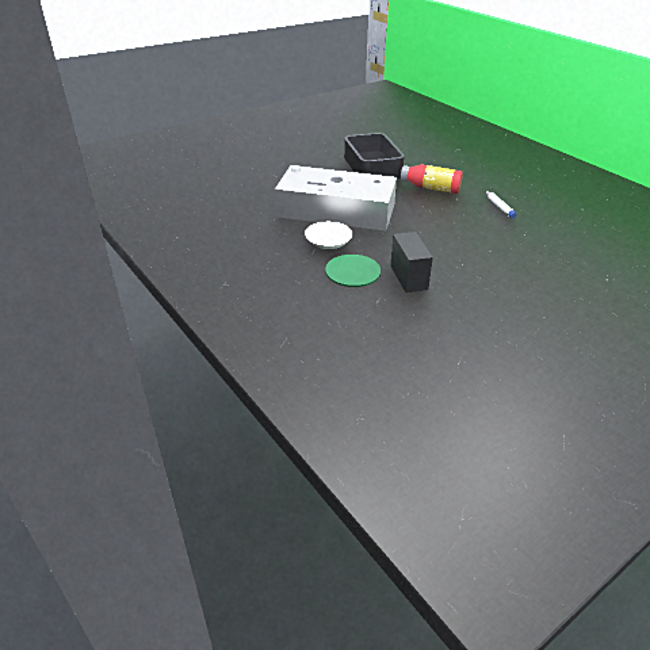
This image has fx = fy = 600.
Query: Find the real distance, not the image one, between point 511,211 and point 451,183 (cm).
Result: Approximately 13.6 centimeters.
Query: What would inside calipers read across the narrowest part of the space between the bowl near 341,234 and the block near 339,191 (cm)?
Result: Approximately 2.7 centimeters.
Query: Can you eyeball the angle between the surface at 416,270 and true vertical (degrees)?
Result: Approximately 0 deg.
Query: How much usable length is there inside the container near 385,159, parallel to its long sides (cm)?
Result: Approximately 13.3 centimeters.
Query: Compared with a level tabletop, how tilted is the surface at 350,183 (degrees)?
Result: Approximately 1 deg.
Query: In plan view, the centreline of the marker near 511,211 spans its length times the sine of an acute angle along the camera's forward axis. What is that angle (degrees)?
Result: Approximately 72 deg.
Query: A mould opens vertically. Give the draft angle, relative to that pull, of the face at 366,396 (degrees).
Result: Approximately 90 deg.
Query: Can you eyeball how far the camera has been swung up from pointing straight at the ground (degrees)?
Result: Approximately 51 deg.
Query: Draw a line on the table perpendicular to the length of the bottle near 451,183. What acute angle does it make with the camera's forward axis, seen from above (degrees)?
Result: Approximately 21 deg.
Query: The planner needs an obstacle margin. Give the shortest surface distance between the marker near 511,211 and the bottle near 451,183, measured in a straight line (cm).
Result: Approximately 5.2 centimeters.
